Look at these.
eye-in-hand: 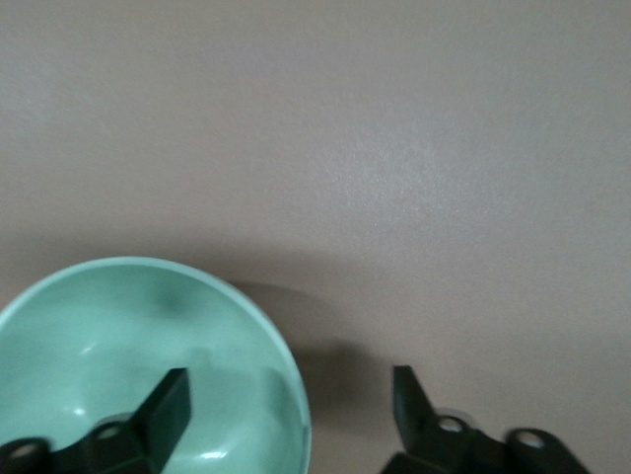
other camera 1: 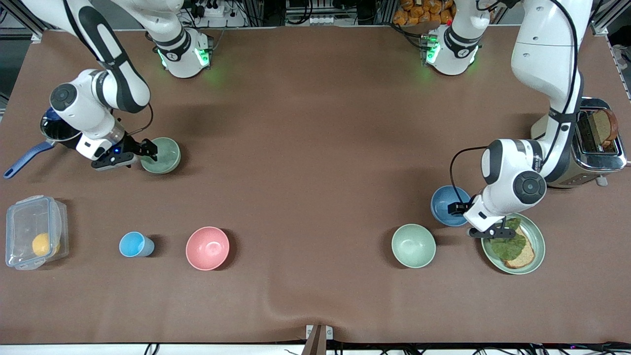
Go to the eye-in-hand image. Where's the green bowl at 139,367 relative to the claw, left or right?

Left

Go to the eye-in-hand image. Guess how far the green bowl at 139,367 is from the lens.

19.1 centimetres

